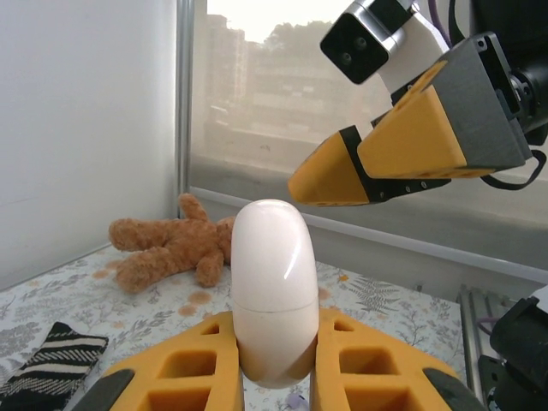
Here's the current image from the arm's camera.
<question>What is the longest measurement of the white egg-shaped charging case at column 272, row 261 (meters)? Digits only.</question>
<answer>0.045</answer>
